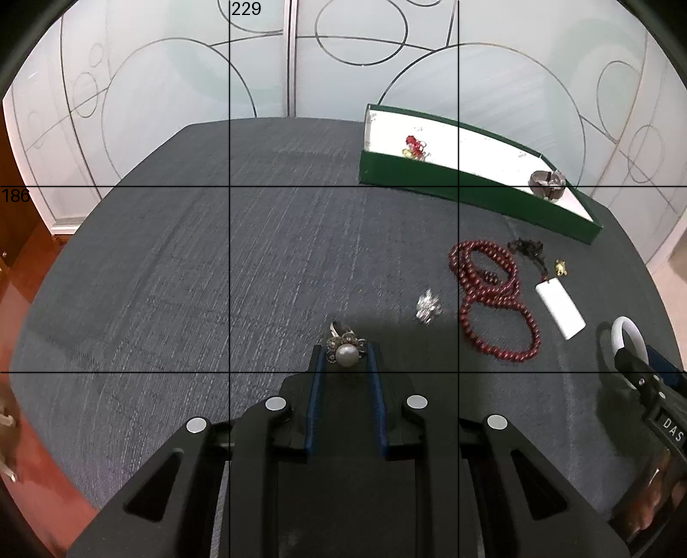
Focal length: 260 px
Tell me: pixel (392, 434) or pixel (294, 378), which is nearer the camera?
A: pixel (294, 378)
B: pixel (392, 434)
B
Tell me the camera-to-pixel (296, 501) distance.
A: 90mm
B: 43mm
A
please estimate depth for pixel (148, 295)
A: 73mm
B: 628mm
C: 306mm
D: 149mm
D
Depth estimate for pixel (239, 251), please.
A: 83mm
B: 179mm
B
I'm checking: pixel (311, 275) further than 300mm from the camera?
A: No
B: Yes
A
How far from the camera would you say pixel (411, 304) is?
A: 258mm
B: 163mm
B
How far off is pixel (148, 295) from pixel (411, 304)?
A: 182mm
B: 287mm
A
